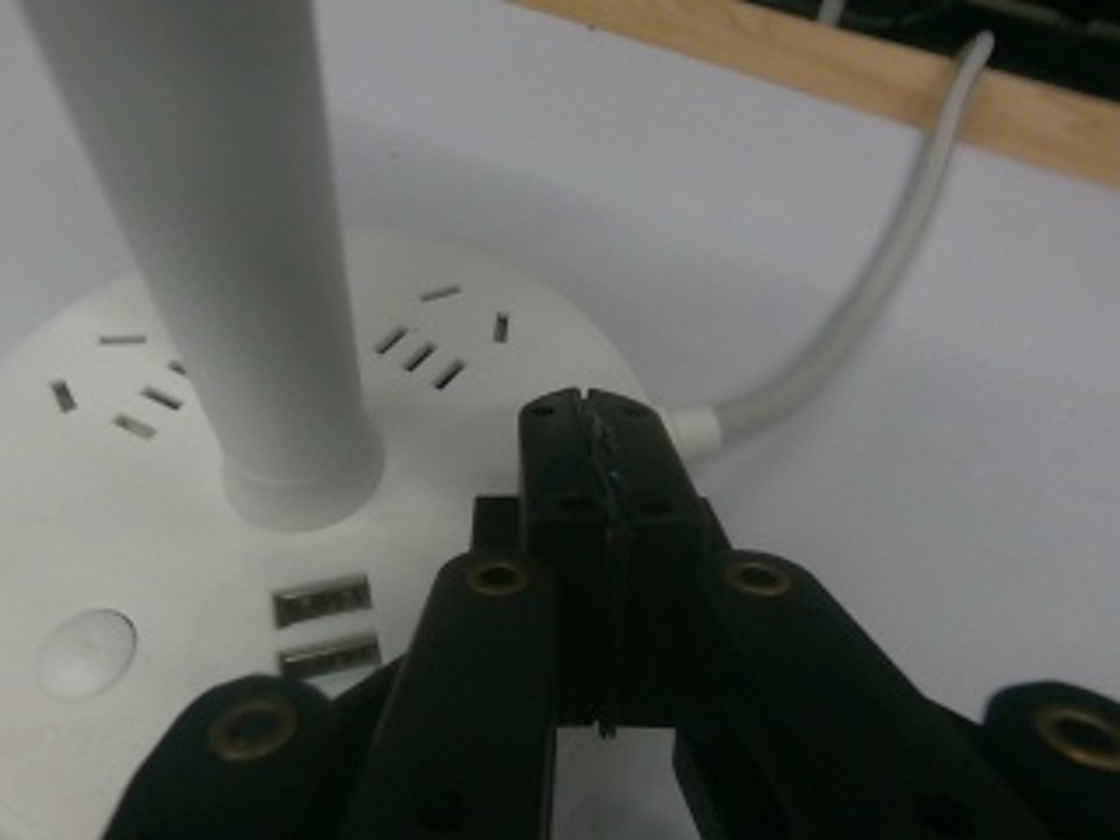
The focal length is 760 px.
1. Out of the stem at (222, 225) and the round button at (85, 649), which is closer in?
The stem.
